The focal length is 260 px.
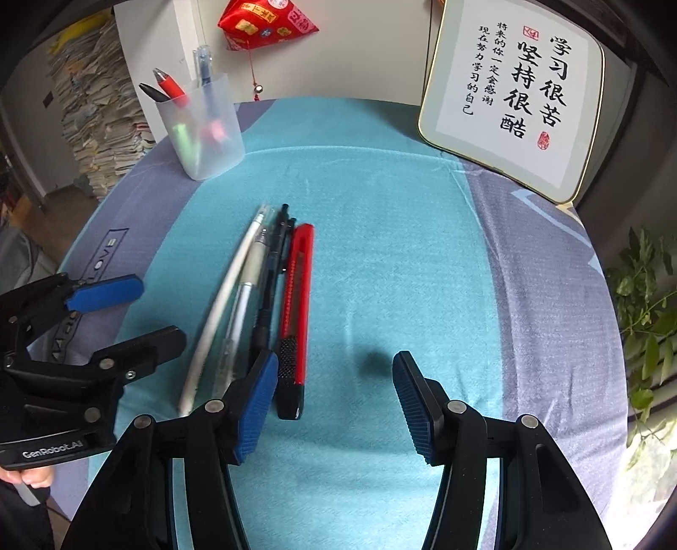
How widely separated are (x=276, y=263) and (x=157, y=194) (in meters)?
0.185

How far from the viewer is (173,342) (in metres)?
0.113

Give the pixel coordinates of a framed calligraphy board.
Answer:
[512, 93]

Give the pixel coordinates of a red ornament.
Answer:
[267, 20]

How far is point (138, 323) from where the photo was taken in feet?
0.466

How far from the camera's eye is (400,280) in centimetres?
15.4

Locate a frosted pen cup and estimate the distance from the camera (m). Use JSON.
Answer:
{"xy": [203, 130], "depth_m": 0.179}

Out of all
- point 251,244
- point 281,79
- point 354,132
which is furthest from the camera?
point 281,79

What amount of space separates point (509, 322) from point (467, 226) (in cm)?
8.0

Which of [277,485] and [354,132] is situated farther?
[354,132]

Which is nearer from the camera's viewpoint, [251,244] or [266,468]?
[266,468]

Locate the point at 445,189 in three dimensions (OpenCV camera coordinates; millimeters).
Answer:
(93, -85, 197)

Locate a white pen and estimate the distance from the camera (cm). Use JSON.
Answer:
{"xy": [220, 309], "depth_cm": 14.3}

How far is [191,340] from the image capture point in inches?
5.37

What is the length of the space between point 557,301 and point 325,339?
0.170 metres

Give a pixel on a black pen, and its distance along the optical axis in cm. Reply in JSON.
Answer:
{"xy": [271, 279], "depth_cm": 15.1}

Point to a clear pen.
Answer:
[240, 295]

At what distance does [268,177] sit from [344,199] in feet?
0.248

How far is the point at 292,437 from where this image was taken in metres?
0.110

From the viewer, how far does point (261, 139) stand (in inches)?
10.03

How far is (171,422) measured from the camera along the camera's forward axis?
0.067 m

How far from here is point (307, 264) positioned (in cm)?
15.5

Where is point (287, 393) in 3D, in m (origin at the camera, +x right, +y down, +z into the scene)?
(-0.023, 0.050, 0.116)
